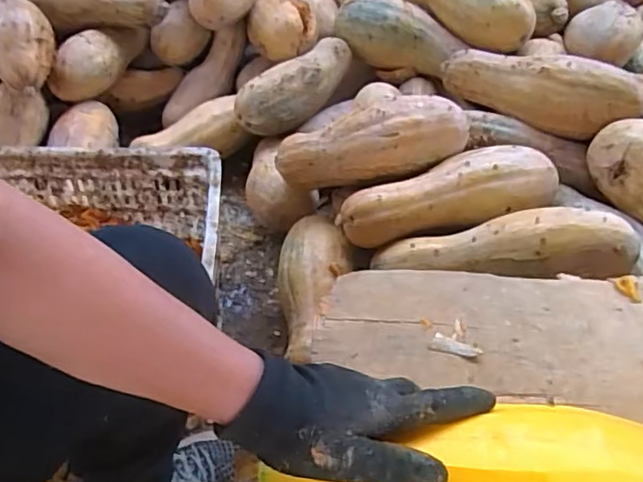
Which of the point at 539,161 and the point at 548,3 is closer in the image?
the point at 539,161

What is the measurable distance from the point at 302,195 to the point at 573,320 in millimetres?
507

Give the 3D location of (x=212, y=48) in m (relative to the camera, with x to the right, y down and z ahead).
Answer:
(-0.238, -0.422, 1.230)

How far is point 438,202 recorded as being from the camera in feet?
2.870

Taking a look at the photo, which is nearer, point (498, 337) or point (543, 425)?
point (543, 425)

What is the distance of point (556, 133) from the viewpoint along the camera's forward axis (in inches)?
39.80

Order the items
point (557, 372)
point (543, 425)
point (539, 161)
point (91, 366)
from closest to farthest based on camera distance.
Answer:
point (91, 366) → point (543, 425) → point (557, 372) → point (539, 161)

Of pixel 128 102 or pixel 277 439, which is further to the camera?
pixel 128 102

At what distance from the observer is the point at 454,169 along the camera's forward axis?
0.889 metres

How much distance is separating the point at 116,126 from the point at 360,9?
0.545 metres

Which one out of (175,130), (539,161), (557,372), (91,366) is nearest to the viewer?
(91,366)

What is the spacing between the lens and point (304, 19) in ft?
3.893

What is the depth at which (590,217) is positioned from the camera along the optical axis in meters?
0.772

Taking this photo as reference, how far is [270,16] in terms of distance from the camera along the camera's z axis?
1153mm

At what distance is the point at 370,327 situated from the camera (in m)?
0.578

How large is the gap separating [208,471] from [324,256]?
37.4 centimetres

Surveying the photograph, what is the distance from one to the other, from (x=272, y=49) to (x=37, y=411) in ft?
3.123

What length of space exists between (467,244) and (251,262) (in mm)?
394

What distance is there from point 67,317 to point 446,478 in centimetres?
23.5

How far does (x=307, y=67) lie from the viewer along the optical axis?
3.681ft

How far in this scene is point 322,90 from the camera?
1140 millimetres

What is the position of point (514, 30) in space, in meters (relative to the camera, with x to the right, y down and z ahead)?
(0.352, -0.387, 1.080)

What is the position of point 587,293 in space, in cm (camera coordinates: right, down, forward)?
(26.6, 5.2, 61.3)
